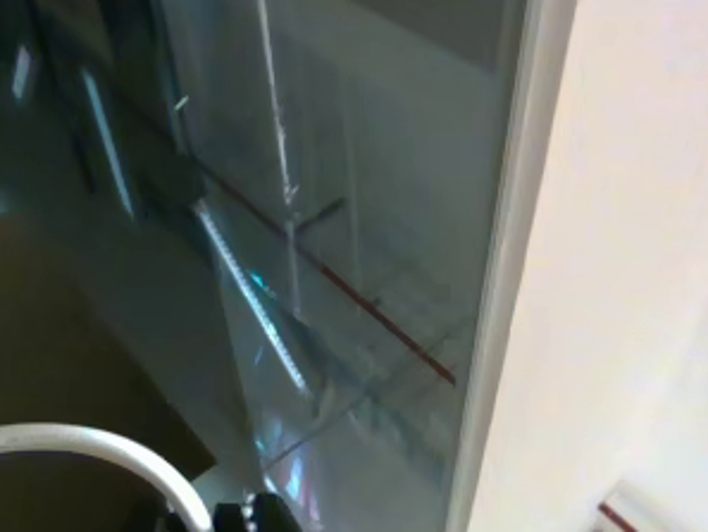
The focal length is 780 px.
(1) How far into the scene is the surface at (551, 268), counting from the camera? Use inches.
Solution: 53.6
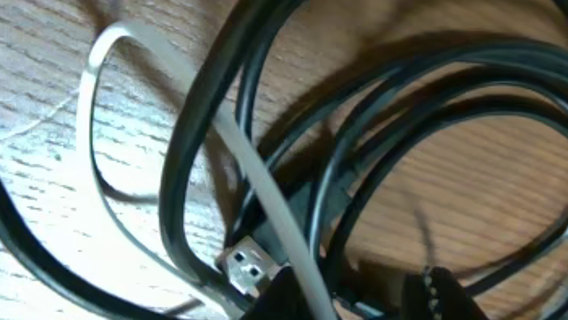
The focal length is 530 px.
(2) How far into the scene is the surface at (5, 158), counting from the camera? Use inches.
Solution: 5.5
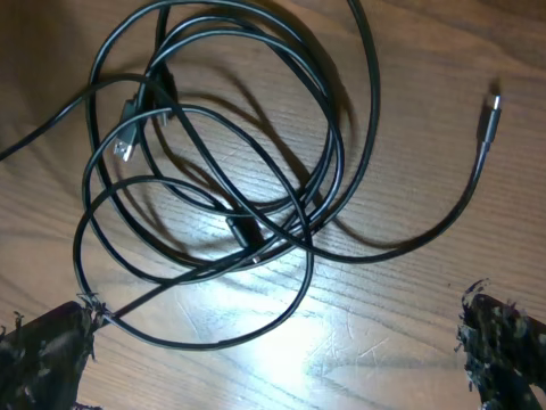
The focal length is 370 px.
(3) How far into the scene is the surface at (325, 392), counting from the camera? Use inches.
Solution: 11.0
